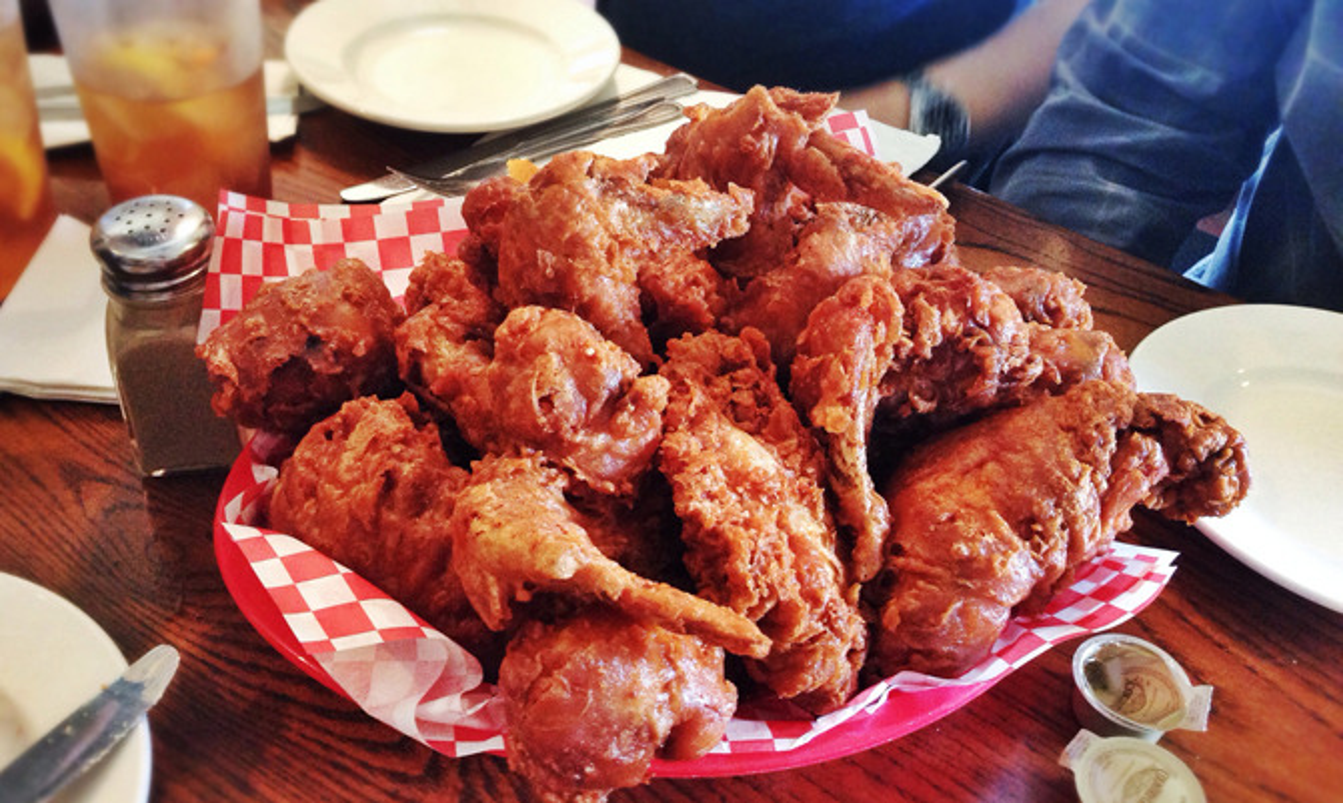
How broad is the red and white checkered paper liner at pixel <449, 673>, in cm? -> 24.4
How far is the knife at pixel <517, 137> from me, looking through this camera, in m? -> 0.660
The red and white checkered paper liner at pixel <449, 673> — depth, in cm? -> 39.8
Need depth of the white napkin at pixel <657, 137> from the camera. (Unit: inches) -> 25.5
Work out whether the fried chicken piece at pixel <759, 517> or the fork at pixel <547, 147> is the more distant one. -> fork
